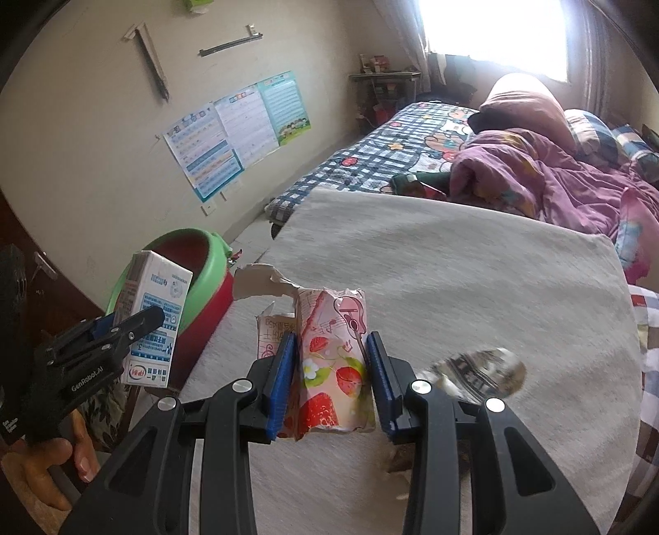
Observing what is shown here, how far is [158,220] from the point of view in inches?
48.85

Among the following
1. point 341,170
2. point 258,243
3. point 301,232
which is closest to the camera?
point 301,232

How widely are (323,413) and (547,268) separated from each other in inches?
11.85

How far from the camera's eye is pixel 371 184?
959 millimetres

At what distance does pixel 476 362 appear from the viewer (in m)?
0.161

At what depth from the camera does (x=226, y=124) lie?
1.331 m

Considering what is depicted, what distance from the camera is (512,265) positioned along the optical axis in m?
0.236

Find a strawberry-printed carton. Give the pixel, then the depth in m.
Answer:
(333, 370), 0.098 m

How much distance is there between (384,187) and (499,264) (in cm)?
77.4

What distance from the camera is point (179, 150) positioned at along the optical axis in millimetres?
1169

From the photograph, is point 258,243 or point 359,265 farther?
point 258,243

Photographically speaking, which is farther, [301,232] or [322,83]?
[322,83]

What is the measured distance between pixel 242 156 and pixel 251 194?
0.308 meters

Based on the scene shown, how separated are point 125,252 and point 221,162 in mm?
841

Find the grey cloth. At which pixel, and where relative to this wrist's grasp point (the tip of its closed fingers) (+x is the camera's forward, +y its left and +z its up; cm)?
(474, 288), offset (10.3, -14.7, 2.5)

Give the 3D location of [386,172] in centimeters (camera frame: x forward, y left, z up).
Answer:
(100.4, -24.1, 45.3)

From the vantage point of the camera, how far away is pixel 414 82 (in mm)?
1809

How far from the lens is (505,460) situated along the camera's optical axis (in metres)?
0.040

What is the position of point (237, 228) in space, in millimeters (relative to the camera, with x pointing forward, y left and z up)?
(1744, 685, 360)
